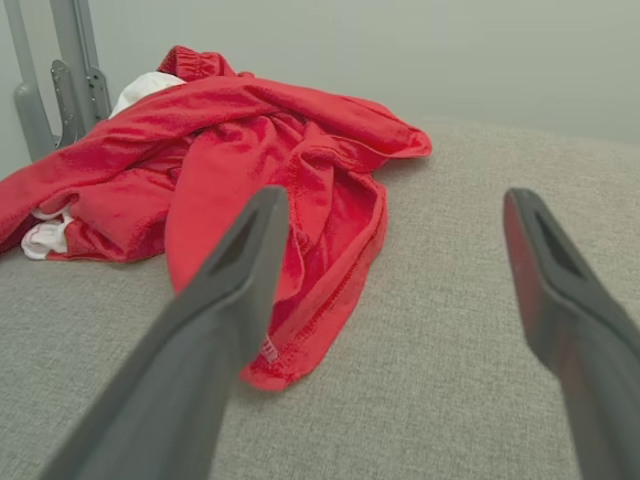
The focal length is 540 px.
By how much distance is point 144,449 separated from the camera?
66 mm

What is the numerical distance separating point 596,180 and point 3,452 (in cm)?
40.6

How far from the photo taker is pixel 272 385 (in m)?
0.252

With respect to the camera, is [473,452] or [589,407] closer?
[589,407]

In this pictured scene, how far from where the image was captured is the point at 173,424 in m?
0.069

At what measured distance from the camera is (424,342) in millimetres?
277

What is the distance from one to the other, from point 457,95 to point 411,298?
0.576 m

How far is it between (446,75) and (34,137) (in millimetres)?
653

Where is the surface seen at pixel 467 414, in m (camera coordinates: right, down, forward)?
(0.067, 0.078, 0.247)

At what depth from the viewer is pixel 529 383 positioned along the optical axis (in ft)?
0.840

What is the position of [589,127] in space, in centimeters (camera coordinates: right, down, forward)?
(40.2, -16.6, 75.5)

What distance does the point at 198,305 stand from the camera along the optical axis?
0.270ft

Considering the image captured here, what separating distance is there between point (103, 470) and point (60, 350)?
0.251 meters

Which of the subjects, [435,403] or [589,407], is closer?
[589,407]

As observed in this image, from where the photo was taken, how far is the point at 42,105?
2.932 ft

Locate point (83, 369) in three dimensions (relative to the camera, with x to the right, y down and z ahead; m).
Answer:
(-0.112, 0.061, 0.278)

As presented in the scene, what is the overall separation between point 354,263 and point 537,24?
1.917 feet

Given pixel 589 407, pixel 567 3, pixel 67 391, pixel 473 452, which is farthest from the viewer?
pixel 567 3

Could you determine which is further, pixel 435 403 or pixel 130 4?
pixel 130 4

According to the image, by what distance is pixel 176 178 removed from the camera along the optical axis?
0.356 meters

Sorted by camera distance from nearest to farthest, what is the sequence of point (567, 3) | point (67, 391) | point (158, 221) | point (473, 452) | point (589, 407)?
point (589, 407), point (473, 452), point (67, 391), point (158, 221), point (567, 3)

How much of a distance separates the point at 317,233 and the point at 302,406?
102 mm

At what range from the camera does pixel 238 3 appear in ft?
2.688
